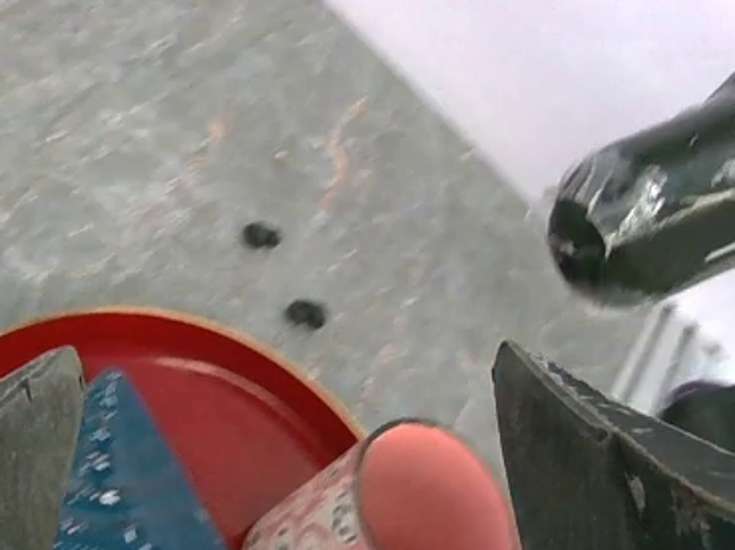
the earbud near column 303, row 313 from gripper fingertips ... 38 centimeters.
